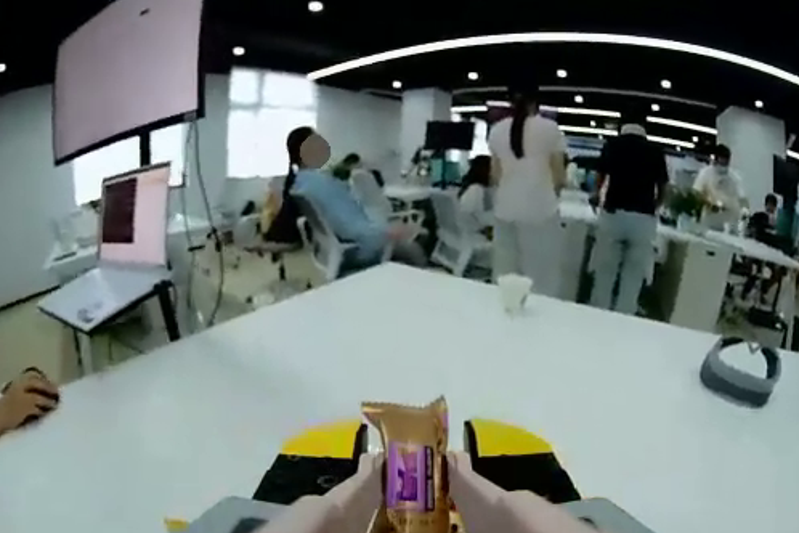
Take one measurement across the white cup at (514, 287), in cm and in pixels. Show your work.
True size ≈ 8.7 cm
Endpoints: (514, 273), (514, 313)
Size in the image = 313 - 273 = 40 px
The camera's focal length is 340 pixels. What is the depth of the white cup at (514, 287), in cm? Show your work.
Depth = focal length · true size / size in the image = 340 · 8.7 / 40 = 73.9 cm
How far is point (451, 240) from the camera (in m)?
2.254
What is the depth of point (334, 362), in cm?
53.9
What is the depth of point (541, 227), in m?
1.676
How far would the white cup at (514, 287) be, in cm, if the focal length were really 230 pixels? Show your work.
Depth = focal length · true size / size in the image = 230 · 8.7 / 40 = 50.0 cm
